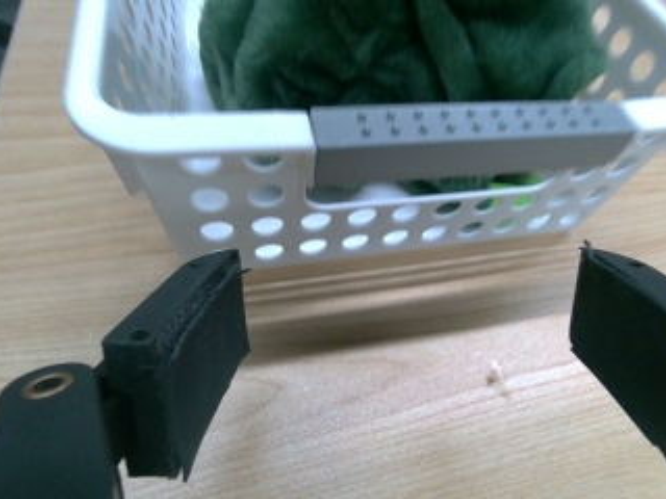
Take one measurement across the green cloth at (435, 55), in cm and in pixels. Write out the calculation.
True size ≈ 14.3 cm
Opposite edges: (200, 55), (604, 55)
Apparent size = 604 - 200 = 404 px
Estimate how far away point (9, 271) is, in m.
0.15
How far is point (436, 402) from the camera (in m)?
0.14
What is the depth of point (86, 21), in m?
0.10
